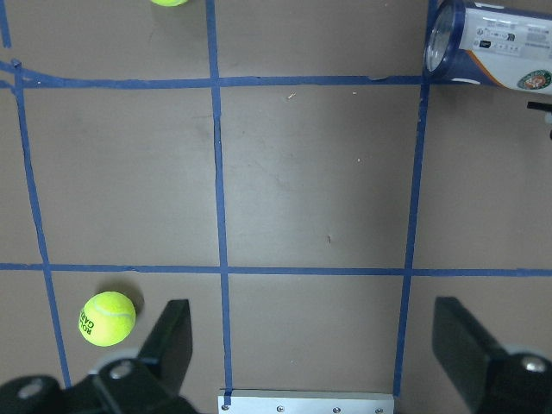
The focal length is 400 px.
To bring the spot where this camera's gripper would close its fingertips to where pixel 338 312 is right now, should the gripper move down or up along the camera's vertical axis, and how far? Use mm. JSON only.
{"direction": "down", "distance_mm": 106}

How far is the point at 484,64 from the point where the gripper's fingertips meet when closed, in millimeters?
341

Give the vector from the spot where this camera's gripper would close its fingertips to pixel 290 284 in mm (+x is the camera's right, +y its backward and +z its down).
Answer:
(-2, -377, 66)

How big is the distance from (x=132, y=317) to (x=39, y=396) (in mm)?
469

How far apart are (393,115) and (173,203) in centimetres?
28.8

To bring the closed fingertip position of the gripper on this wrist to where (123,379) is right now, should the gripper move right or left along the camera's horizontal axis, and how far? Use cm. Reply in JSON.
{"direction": "left", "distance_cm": 4.9}

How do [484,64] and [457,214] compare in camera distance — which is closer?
[484,64]

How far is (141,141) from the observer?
488 mm

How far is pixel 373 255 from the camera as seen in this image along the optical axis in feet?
1.705

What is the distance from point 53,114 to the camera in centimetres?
48.2

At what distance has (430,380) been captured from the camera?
0.573m

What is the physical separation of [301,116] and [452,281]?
0.290 meters

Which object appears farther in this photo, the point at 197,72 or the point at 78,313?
the point at 78,313

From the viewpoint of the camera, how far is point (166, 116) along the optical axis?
47.8cm

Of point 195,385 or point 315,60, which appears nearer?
point 315,60

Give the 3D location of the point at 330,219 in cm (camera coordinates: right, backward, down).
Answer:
(6.0, -50.8, 1.7)

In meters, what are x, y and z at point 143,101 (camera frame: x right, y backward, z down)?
(-0.164, -0.474, -0.123)

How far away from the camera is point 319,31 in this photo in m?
0.445

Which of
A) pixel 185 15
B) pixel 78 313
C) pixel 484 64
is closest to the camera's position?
pixel 484 64

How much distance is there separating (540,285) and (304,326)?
31.3 cm

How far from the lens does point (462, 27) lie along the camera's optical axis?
372mm

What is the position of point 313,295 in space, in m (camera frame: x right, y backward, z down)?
(0.041, -0.540, 0.120)

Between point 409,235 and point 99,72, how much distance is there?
16.57 inches

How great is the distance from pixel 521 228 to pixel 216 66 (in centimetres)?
41.9

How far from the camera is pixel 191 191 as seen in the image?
50.4cm

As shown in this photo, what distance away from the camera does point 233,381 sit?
585mm

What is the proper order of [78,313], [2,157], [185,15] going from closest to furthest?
[185,15] < [2,157] < [78,313]
